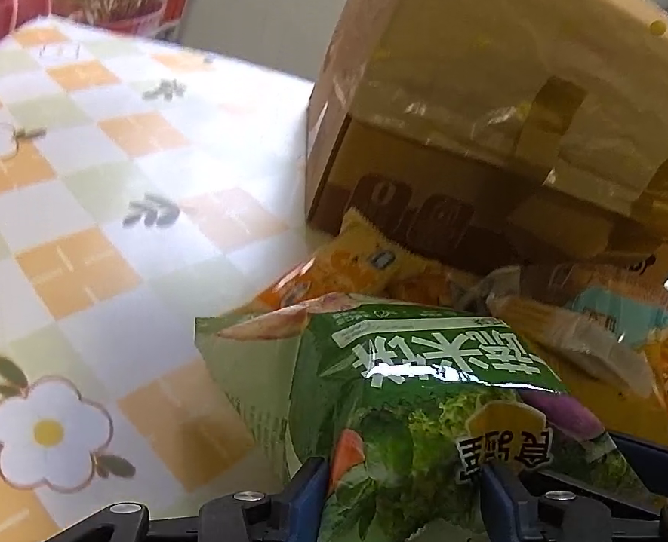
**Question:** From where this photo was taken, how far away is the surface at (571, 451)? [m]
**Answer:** 0.152m

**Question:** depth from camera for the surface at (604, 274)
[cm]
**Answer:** 31.6cm

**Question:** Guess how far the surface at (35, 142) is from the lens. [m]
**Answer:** 0.345m

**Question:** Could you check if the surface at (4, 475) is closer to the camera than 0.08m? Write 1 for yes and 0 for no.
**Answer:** 0

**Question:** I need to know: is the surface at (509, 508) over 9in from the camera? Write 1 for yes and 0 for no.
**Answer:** 0

